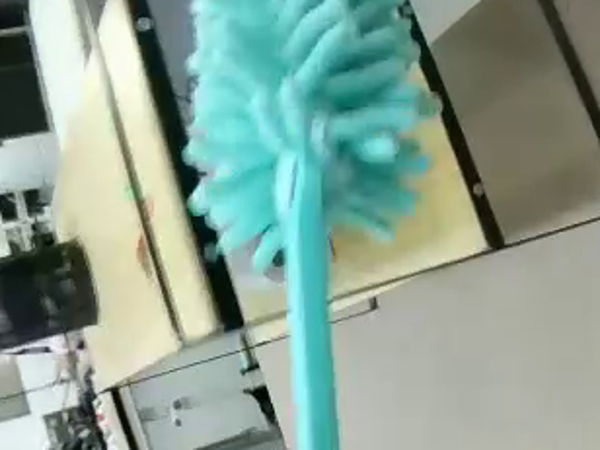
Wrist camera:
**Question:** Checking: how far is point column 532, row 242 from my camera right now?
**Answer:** 0.597m

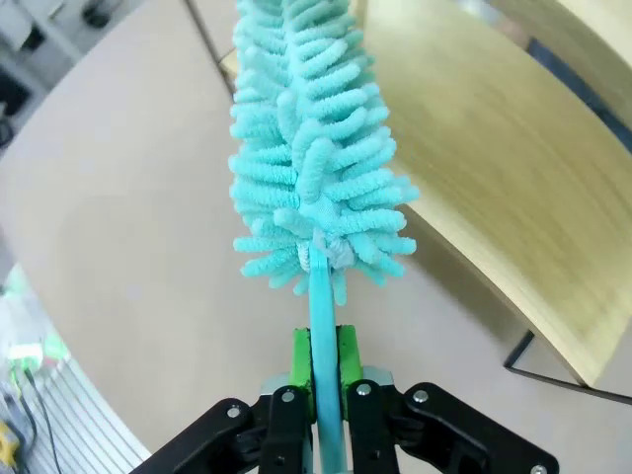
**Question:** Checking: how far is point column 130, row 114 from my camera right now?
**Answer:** 0.450m

